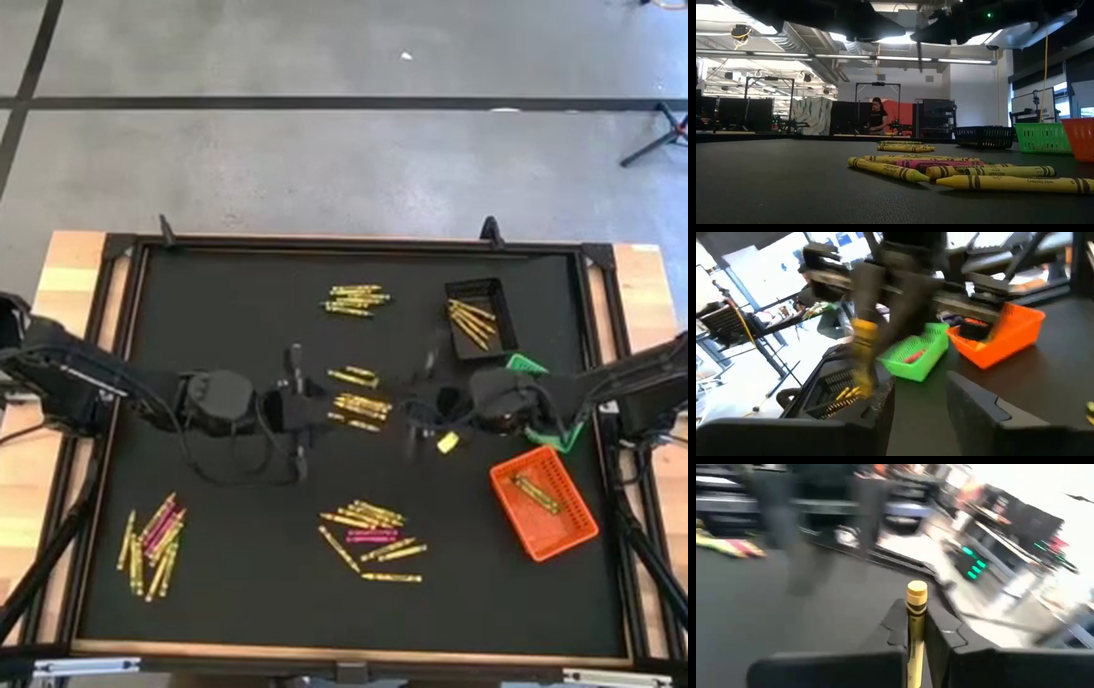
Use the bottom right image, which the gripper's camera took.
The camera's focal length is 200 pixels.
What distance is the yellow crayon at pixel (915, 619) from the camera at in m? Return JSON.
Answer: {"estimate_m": 0.09}
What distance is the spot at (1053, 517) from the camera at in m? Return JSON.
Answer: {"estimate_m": 3.39}
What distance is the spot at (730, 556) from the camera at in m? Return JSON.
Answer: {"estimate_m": 0.36}
